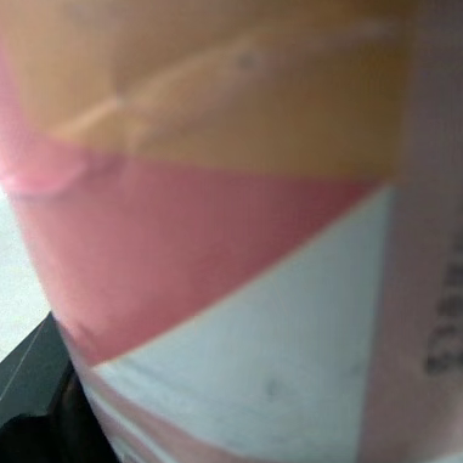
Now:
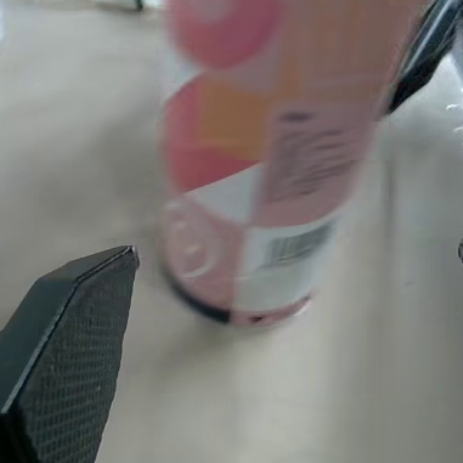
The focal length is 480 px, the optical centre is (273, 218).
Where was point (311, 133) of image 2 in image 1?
moved
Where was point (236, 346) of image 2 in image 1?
out of view
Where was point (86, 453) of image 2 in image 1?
on the gripper
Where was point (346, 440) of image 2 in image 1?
out of view
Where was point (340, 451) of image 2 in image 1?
out of view
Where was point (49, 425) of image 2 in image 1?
on the gripper
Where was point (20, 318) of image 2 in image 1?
on the gripper
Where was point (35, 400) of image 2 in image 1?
on the gripper
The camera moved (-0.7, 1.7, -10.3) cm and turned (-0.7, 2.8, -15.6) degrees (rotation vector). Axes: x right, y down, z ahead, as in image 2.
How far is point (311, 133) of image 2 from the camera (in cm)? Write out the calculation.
Same point in image 1: it moved, so can't triangulate
Estimated depth: about 11.2 cm
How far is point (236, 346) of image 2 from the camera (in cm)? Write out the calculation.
Same point in image 1: out of view, so can't triangulate
Estimated depth: about 16.4 cm
